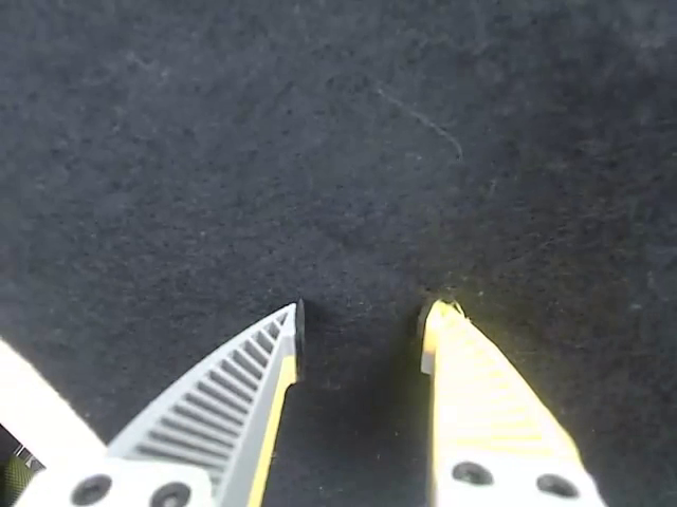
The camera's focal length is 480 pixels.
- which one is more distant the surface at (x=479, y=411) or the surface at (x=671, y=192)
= surface at (x=671, y=192)
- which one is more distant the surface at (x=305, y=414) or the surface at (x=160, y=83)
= surface at (x=305, y=414)
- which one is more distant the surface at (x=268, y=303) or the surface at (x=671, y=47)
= surface at (x=268, y=303)
